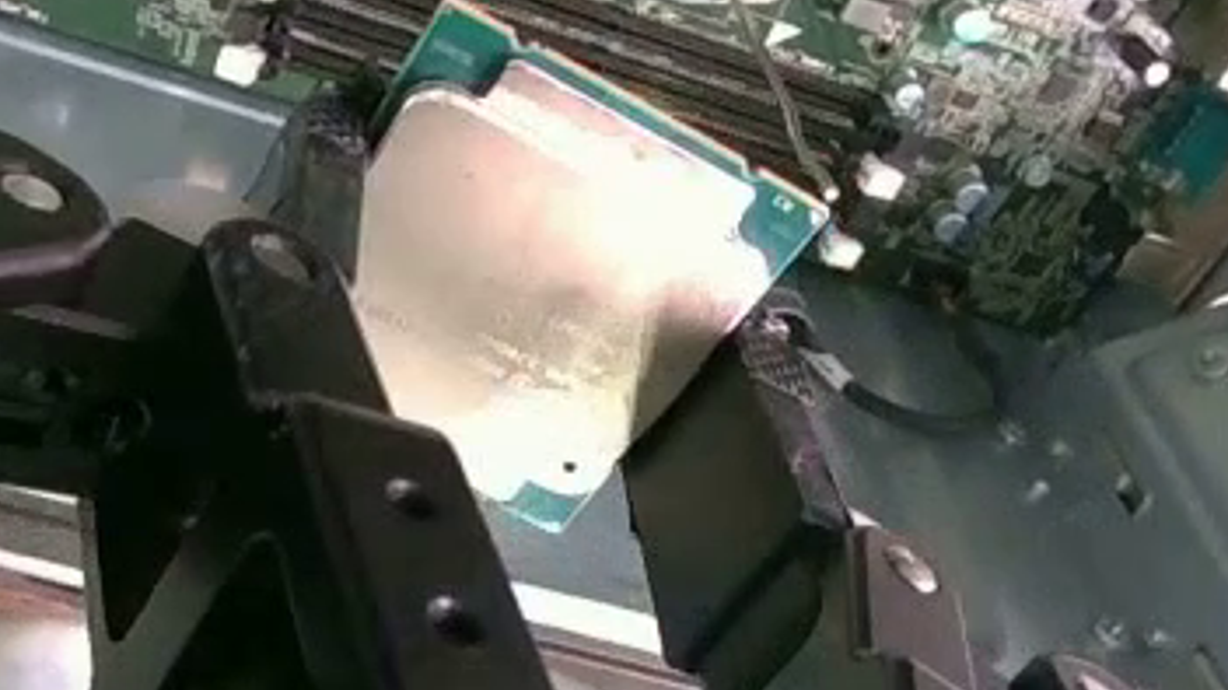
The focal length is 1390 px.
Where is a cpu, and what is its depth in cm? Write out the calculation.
Location: (551, 274)
Endpoints: (360, 180), (690, 373)
Size in pixels = √((690 − 360)² + (373 − 180)²) = 382 px
Real size ≈ 4.2 cm
Depth = focal length × real size / size in pixels = 1390 × 4.2 / 382 = 15.3 cm
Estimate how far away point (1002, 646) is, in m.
0.257
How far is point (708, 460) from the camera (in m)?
0.145
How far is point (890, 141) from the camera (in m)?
0.312
